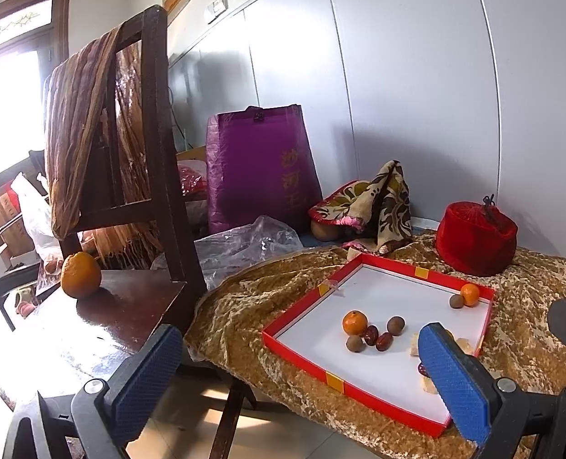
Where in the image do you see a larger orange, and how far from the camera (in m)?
[81,275], 0.401 m

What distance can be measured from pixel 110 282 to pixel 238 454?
0.493 meters

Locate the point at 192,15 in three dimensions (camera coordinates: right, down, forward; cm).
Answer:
(-45.5, -105.1, 102.2)

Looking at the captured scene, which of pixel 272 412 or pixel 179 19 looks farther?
pixel 179 19

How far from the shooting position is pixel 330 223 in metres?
0.565

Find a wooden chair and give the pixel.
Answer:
[154,164]

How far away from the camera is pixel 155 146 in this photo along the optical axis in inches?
14.94

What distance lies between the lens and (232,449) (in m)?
0.520

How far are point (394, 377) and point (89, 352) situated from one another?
15.70 inches

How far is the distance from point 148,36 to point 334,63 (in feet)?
1.598

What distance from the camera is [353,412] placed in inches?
9.94

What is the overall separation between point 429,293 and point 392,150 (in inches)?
14.97

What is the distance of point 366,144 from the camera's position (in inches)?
27.03

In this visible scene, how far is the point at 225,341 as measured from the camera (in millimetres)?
392

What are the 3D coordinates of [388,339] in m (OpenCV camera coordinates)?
(0.135, 0.141, 0.322)

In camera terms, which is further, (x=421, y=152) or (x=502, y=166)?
(x=421, y=152)

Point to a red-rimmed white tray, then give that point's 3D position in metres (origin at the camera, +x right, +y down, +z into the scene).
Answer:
[299,356], at (0.019, 0.151, 0.309)

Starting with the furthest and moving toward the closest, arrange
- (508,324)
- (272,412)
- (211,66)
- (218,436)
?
(211,66) > (272,412) > (218,436) > (508,324)

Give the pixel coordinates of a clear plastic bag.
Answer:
(241, 248)

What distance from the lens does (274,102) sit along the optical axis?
0.875 meters

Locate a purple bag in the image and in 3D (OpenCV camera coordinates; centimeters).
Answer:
[264, 168], at (-3.8, -12.4, 56.0)

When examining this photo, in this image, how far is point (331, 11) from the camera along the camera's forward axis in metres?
0.575
